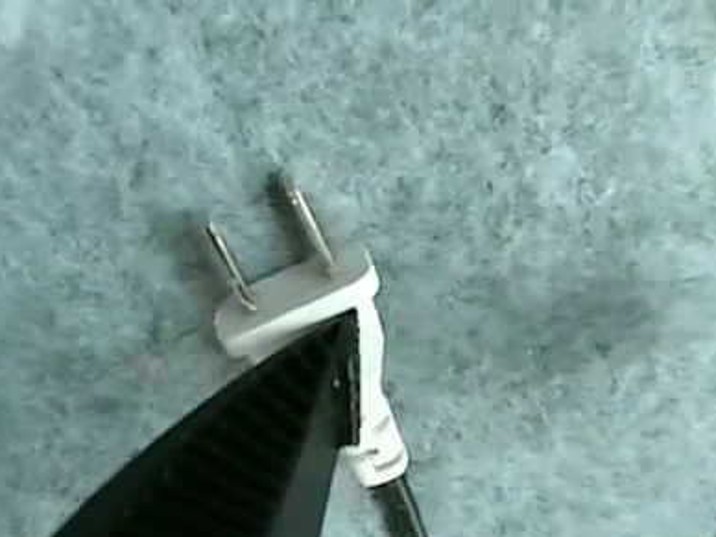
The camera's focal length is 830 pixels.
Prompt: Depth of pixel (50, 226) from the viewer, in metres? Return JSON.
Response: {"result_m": 0.117}

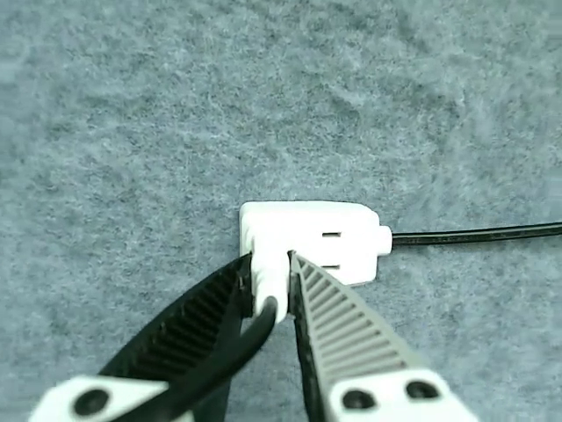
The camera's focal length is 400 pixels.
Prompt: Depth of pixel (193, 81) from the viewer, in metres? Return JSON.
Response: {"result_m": 0.136}

